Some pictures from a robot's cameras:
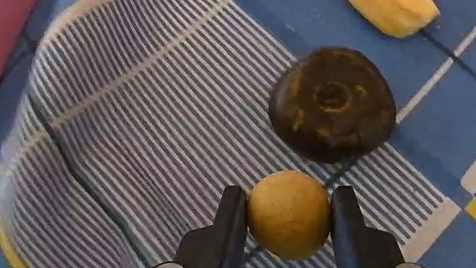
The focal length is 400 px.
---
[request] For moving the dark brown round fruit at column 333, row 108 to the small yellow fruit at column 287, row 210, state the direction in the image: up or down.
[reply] down
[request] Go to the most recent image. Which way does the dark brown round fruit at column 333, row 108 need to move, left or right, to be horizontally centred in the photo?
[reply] left
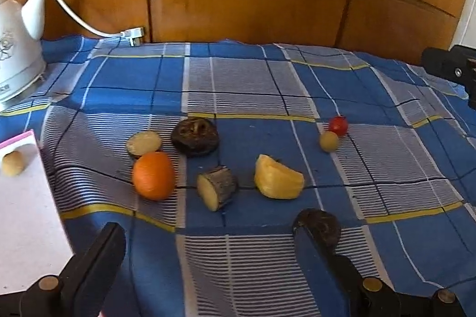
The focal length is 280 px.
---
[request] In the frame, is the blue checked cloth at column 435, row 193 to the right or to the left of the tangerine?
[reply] right
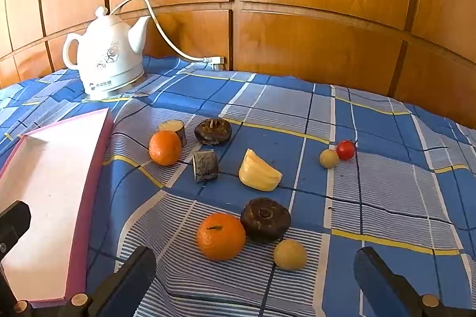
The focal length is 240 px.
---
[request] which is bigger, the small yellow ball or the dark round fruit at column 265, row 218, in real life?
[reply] dark round fruit
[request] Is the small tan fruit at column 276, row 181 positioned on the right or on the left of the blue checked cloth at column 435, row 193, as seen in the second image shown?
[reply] left
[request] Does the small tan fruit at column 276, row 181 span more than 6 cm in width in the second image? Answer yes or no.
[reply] no
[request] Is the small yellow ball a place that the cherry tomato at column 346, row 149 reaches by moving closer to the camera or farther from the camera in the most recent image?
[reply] closer
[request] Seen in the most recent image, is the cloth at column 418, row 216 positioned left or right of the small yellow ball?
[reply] right
